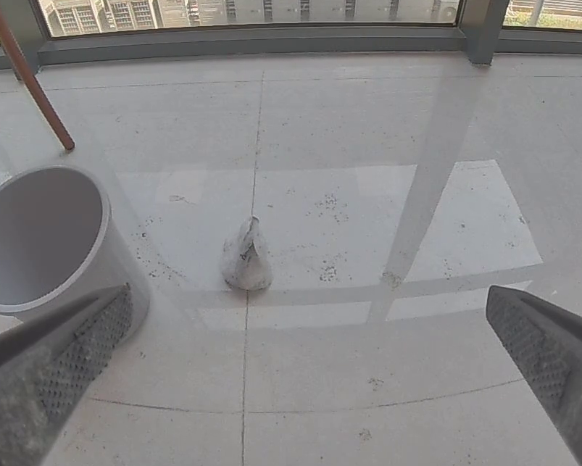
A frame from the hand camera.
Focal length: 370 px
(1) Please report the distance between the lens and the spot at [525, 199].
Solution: 726 mm
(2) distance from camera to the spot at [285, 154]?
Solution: 833 mm
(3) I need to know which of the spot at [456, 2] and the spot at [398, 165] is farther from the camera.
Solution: The spot at [456, 2]
